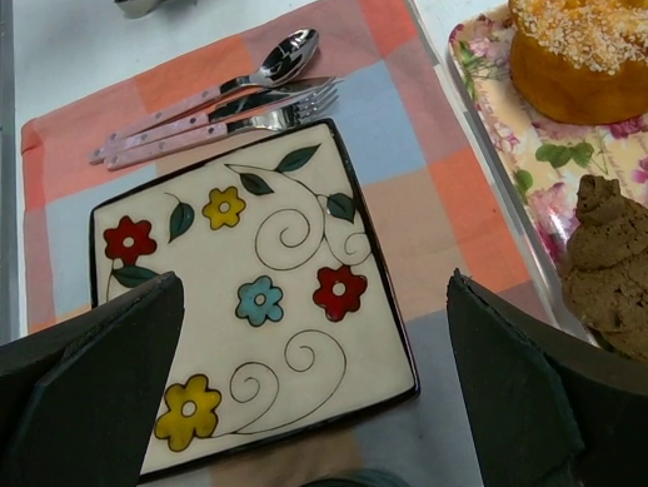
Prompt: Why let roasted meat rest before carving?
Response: To keep its juices in

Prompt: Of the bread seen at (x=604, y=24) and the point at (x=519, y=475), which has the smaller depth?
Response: The point at (x=519, y=475).

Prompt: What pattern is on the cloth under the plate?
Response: Checked, in colored squares

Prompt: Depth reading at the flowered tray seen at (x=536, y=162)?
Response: Roughly 33.4 cm.

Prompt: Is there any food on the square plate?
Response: No

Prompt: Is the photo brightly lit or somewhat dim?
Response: Somewhat dim

